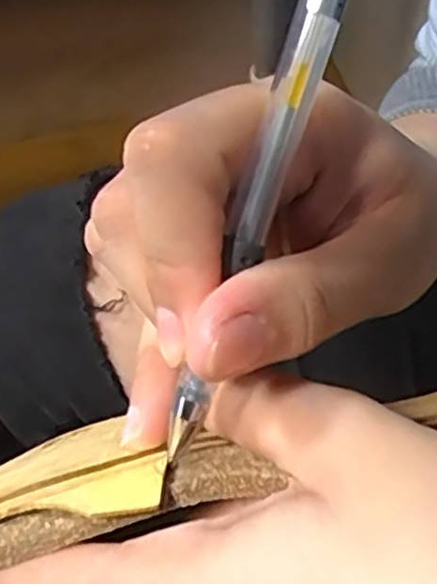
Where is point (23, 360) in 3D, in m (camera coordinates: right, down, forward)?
(-0.096, 0.033, 0.340)

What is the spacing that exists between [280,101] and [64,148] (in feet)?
3.838

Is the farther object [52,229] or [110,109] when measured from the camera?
[110,109]

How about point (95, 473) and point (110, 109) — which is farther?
point (110, 109)

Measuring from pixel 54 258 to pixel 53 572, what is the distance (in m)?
0.196

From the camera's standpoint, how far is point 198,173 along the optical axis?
0.418ft

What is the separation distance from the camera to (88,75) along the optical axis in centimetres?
122.8

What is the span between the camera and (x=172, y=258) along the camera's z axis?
5.17 inches

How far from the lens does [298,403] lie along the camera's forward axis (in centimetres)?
14.9

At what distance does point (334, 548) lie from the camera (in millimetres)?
121

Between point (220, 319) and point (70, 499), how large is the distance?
0.050 meters

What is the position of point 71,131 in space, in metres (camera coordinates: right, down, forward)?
(-0.273, -0.298, 1.237)

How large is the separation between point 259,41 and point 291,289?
49.8 centimetres

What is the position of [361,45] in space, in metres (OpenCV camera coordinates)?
(0.231, -0.399, 1.072)

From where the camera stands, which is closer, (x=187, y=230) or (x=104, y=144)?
(x=187, y=230)

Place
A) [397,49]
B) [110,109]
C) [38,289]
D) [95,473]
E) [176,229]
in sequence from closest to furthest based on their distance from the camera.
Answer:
1. [176,229]
2. [95,473]
3. [38,289]
4. [397,49]
5. [110,109]

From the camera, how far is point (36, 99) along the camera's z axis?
118.7cm

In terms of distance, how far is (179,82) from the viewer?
1.309 metres

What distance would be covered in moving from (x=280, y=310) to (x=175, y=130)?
4.0cm

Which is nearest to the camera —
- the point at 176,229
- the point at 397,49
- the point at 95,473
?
the point at 176,229

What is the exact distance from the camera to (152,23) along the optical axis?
1.252 metres

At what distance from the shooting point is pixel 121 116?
1281 mm
